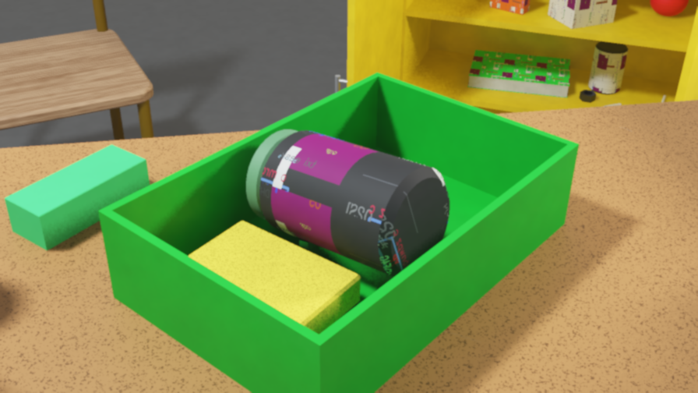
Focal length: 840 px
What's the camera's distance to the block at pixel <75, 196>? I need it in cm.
65.8 centimetres
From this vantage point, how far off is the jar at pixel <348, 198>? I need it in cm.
57.0 centimetres
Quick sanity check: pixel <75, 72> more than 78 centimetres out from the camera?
yep
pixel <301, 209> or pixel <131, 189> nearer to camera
pixel <301, 209>
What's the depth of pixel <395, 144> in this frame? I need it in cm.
77.3 centimetres
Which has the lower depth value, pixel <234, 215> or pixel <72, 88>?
pixel <234, 215>
